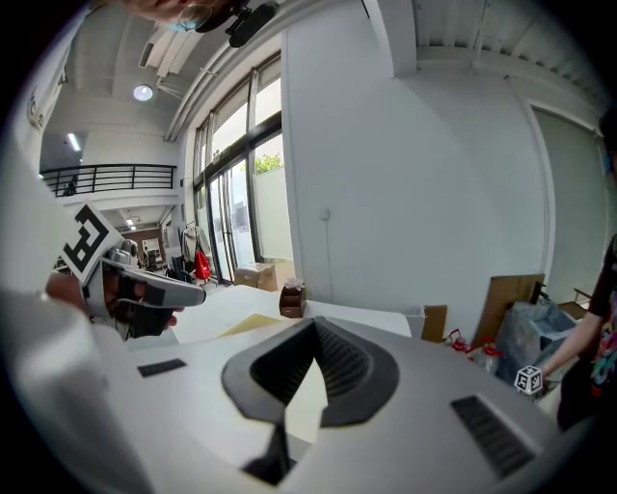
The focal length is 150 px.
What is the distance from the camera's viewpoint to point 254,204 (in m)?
2.069

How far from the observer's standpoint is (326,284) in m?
1.302

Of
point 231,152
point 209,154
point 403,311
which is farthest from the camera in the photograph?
point 209,154

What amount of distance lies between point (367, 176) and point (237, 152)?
2233 mm

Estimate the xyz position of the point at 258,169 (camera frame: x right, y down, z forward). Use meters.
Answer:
(-0.803, -1.167, 1.994)

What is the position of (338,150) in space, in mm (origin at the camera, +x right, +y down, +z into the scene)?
(220, -772, 1050)

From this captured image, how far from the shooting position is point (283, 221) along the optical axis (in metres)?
1.823

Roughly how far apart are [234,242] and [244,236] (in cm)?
35.8

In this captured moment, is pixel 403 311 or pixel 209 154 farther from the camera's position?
pixel 209 154

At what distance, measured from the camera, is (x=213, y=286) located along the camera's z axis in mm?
2896

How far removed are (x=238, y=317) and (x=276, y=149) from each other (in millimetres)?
2050

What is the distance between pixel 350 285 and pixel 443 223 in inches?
32.94

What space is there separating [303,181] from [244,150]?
155.1cm

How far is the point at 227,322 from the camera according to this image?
23.03 inches

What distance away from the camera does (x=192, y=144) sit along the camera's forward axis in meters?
3.037

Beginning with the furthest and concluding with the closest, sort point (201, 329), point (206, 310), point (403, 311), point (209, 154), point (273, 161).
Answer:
point (209, 154) → point (273, 161) → point (403, 311) → point (206, 310) → point (201, 329)

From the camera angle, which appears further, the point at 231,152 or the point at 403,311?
the point at 231,152

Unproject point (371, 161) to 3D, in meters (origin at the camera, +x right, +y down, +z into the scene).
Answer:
(0.440, -0.621, 0.940)

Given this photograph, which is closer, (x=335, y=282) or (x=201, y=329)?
(x=201, y=329)

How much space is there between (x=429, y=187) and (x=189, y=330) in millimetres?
1570

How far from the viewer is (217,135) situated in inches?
100.45

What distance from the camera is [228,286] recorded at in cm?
283.5

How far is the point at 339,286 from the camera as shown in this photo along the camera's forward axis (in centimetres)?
123.5
